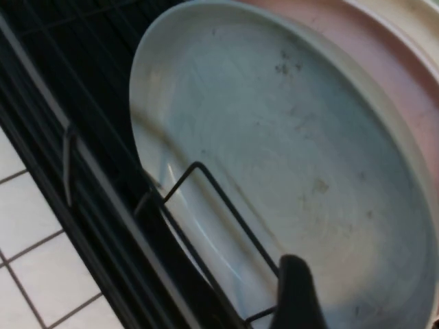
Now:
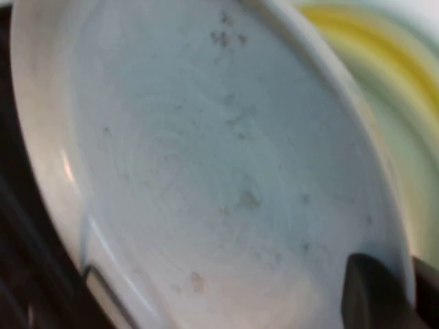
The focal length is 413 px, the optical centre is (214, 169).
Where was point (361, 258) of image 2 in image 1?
on the gripper
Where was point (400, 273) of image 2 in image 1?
on the gripper
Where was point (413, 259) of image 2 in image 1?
on the gripper
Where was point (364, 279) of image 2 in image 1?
on the gripper
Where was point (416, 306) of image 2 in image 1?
on the gripper
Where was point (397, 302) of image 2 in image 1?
on the gripper
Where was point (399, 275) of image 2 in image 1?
on the gripper
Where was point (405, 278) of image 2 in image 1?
on the gripper
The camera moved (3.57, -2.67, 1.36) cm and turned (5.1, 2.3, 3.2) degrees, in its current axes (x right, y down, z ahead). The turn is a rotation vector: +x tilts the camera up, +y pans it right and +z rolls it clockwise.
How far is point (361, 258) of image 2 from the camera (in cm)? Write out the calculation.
Same point in image 1: it moves with the camera, so can't triangulate
Depth by eye ≈ 10.9 cm
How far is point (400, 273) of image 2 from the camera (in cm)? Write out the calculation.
Same point in image 1: it moves with the camera, so can't triangulate
Depth by eye ≈ 10.4 cm
